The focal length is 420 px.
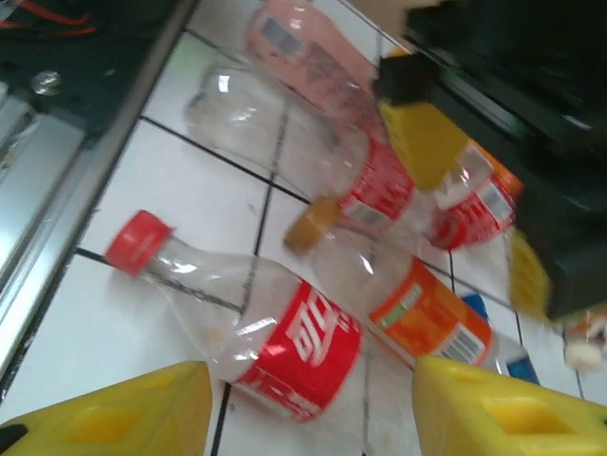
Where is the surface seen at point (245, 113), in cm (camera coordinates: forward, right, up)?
(32.0, -4.5, 8.8)

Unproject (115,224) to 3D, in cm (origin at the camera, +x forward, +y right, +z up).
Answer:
(22.9, -10.4, 0.2)

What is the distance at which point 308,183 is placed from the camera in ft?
1.078

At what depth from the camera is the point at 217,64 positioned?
0.324 m

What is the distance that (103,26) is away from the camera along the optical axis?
0.261m

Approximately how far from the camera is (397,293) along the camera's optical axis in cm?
25.9

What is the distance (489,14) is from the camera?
0.122 m

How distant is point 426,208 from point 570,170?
0.240 m

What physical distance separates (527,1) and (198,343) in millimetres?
185

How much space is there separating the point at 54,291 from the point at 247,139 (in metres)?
0.167

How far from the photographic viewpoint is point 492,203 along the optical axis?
1.227 ft

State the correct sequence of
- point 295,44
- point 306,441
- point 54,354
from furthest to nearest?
1. point 295,44
2. point 306,441
3. point 54,354

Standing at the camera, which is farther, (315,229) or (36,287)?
(315,229)

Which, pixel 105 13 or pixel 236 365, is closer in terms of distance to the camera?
pixel 236 365

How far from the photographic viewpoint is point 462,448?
66 millimetres

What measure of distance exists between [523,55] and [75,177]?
21.8 cm

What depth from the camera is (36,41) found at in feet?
0.769

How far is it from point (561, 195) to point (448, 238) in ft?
0.793

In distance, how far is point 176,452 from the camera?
7.1 centimetres

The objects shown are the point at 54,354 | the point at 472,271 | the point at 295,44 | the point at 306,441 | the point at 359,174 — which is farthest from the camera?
the point at 472,271

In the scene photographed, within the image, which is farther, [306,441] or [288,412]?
[306,441]

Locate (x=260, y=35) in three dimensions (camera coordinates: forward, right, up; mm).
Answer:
(310, -32, 144)

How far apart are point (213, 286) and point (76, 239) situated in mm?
78
